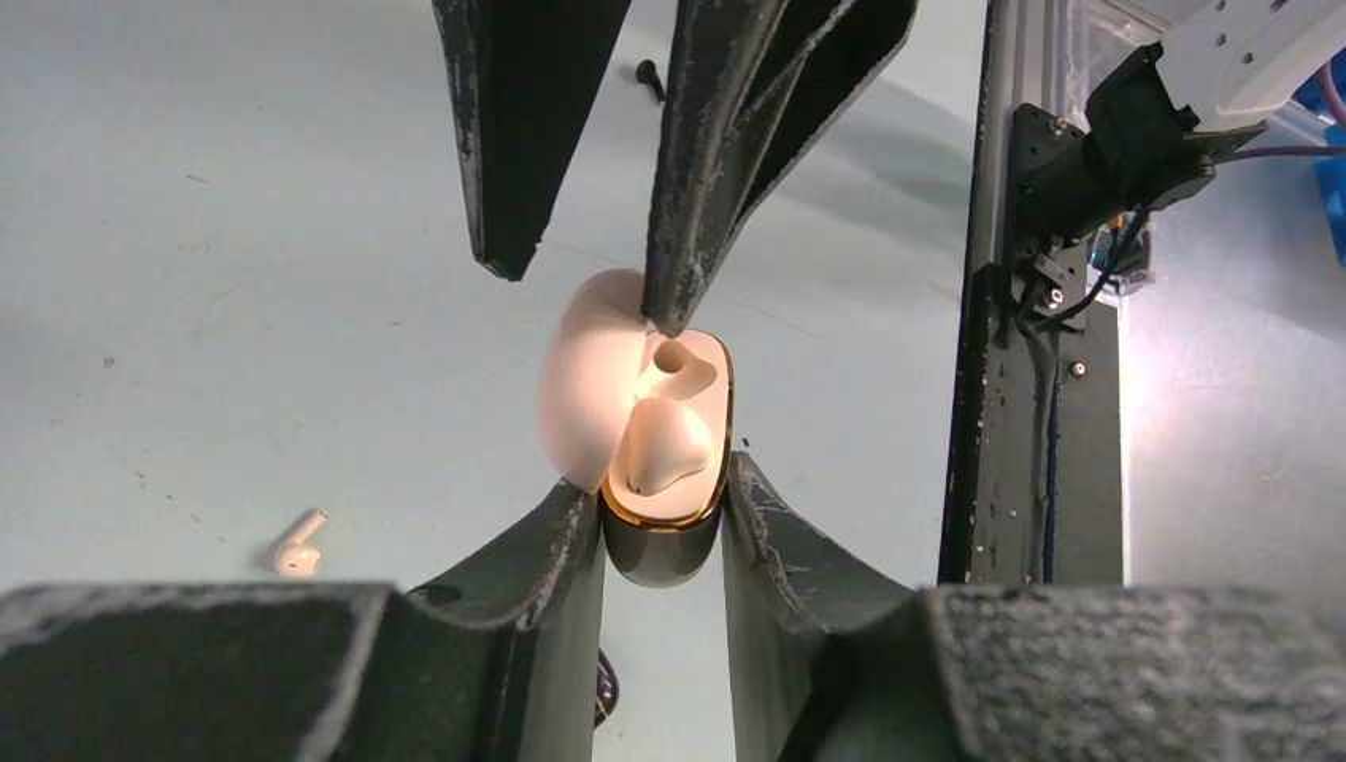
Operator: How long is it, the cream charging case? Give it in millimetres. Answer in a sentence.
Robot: The longest side of the cream charging case is approximately 56 millimeters.
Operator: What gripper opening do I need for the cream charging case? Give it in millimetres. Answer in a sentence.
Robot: Measured across, the cream charging case comes to 35 millimeters.
